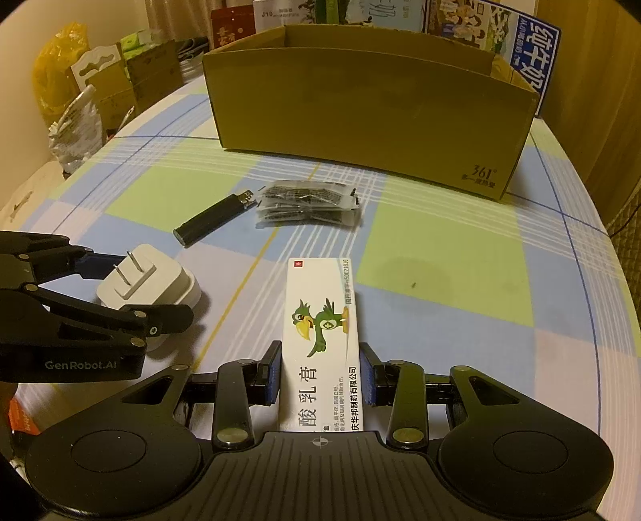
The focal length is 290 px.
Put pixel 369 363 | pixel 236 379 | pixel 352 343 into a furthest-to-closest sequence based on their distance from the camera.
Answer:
pixel 352 343 → pixel 369 363 → pixel 236 379

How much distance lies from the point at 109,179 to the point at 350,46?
1.324ft

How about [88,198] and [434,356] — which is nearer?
[434,356]

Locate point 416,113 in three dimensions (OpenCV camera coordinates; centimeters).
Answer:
(8.8, -14.9, 23.4)

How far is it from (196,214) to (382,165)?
19.5 cm

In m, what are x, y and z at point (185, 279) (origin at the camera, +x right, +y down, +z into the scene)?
(-0.088, 0.001, 0.183)

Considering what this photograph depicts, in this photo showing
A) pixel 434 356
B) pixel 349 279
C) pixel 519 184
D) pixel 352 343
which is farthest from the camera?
pixel 519 184

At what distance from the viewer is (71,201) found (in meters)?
0.303

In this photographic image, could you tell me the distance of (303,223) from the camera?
256mm

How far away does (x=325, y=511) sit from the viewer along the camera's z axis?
0.124ft

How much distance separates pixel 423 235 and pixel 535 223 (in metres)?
0.144

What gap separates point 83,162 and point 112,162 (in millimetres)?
769

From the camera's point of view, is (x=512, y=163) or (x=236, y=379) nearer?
(x=236, y=379)

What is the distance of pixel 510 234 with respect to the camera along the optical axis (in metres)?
0.248

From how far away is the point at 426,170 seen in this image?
0.280m

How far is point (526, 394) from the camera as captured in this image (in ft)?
0.518

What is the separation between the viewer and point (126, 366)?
10.8 centimetres

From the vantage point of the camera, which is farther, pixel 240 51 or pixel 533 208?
pixel 533 208

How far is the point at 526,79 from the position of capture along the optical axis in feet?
1.302

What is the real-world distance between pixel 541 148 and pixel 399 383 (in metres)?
0.510

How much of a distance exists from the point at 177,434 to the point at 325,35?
0.504 meters

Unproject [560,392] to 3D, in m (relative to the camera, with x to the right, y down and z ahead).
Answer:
(0.176, 0.084, 0.154)

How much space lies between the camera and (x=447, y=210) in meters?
0.267
